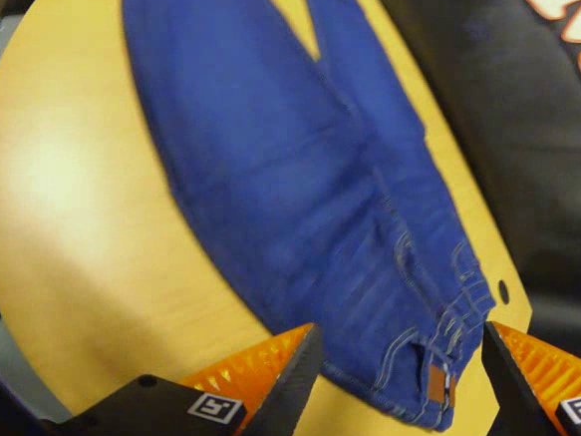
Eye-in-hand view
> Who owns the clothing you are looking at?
I can't tell from the photo.
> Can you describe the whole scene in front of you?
A pair of blue denim jeans is lying on a light wooden table, with the waistband toward the lower right and the legs running toward the top. My two gripper fingers, with orange and black parts, show at the bottom of the view. Something black and shiny with a pale and orange pattern is beyond the table at the upper right.
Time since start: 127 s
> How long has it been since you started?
127 seconds.
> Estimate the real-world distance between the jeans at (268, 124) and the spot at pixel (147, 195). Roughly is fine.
13cm
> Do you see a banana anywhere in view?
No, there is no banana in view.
